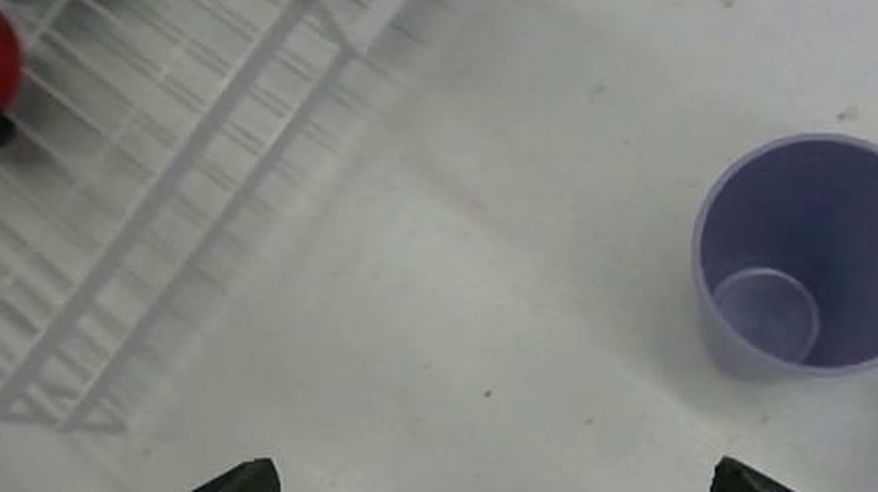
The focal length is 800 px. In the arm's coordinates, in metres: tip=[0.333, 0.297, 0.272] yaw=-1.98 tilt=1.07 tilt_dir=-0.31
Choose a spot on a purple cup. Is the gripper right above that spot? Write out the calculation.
Purple cup: at (824, 238)
Going straight down, the gripper lands at: (581, 490)
Error right in the picture ~ 0.110 m
Error up in the picture ~ 0.106 m
Picture right, in the arm's axes = (cos(yaw), sin(yaw)) = (cos(-1.98), sin(-1.98)) = (-0.398, -0.917)
Picture up, in the arm's axes = (-sin(yaw), cos(yaw)) = (0.917, -0.398)
Move = error right * picture right + error up * picture up = 0.110 * (-0.398, -0.917) + 0.106 * (0.917, -0.398) = (0.053, -0.143) m
Goal = tip + move = (0.333, 0.297) + (0.053, -0.143) = (0.386, 0.154) m
Length of the move = sqrt(0.053**2 + (-0.143)**2) = 0.153 m
Lined up (within 0.02 m)? 0.153 >= 0.02, so no
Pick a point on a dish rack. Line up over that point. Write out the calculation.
Dish rack: at (7, 277)
Going straight down, the gripper lands at: (581, 490)
Error right in the picture ~ -0.338 m
Error up in the picture ~ 0.124 m
Picture right, in the arm's axes = (cos(yaw), sin(yaw)) = (cos(-1.98), sin(-1.98)) = (-0.398, -0.917)
Picture up, in the arm's axes = (-sin(yaw), cos(yaw)) = (0.917, -0.398)
Move = error right * picture right + error up * picture up = -0.338 * (-0.398, -0.917) + 0.124 * (0.917, -0.398) = (0.248, 0.261) m
Goal = tip + move = (0.333, 0.297) + (0.248, 0.261) = (0.581, 0.558) m
Length of the move = sqrt(0.248**2 + 0.261**2) = 0.360 m
Lined up already (within 0.02 m)? 0.360 >= 0.02, so no
